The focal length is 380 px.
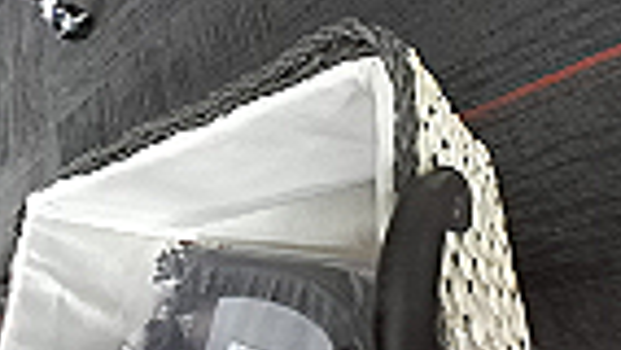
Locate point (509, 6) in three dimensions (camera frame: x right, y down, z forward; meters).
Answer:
(0.189, -0.160, 0.361)

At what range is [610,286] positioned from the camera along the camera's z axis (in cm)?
29.7

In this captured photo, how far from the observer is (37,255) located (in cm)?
35.9

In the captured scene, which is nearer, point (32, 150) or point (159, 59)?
point (159, 59)

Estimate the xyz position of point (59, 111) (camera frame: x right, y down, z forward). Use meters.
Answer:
(-0.570, -0.144, 0.867)

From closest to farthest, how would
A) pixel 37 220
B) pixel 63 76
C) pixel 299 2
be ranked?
pixel 37 220, pixel 299 2, pixel 63 76

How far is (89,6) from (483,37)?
0.834 meters

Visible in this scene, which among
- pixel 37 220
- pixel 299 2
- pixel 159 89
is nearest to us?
pixel 37 220

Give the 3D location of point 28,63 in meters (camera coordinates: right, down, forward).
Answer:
(-0.735, -0.291, 0.997)

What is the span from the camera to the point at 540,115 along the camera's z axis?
337mm

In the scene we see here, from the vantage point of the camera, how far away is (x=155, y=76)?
671mm

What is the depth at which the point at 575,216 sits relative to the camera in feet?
1.034

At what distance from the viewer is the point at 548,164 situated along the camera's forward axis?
33.0cm

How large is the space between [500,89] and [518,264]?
0.530 feet

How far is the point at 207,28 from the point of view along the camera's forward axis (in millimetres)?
605

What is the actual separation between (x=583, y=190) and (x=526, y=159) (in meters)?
0.050

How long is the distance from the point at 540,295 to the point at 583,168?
113 mm

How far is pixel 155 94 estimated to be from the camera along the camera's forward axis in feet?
2.183

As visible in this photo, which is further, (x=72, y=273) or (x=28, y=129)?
(x=28, y=129)

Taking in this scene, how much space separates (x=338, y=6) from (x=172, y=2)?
0.349 metres

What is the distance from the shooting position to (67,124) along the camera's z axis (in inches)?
32.87

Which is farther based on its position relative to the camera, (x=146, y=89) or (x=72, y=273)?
(x=146, y=89)

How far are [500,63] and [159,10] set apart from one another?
1.922 feet
